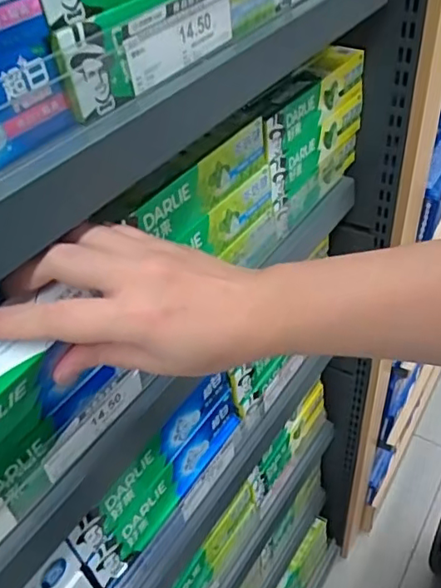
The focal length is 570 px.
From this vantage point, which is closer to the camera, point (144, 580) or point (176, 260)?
point (176, 260)

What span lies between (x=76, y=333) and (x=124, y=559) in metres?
0.357

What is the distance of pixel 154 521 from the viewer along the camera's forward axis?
585 mm

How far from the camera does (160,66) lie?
34.5cm

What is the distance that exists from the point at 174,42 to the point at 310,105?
24.0 cm

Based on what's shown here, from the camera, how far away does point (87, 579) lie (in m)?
0.518

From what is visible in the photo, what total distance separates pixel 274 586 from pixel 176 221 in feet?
2.808

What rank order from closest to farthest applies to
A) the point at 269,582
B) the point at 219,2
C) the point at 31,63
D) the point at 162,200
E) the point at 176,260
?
the point at 31,63, the point at 176,260, the point at 219,2, the point at 162,200, the point at 269,582

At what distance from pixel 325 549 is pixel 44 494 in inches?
37.41

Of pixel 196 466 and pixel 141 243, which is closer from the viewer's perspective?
pixel 141 243

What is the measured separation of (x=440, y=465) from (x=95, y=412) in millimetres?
1353

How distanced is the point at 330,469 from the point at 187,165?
0.883m

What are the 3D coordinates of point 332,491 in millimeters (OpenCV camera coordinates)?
(238, 421, 1184)

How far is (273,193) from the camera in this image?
55.9 centimetres

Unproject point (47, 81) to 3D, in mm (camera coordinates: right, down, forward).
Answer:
(-88, -108, 299)

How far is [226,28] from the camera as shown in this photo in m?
0.386

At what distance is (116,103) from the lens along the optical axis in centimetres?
33.1

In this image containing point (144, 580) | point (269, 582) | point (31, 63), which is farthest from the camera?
point (269, 582)

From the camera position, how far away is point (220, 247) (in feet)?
1.678

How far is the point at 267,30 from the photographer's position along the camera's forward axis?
422 mm

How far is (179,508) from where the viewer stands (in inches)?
24.12

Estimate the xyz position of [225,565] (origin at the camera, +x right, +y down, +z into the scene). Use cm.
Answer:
(0.7, 39.5, 81.3)

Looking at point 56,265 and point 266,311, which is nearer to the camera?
point 56,265
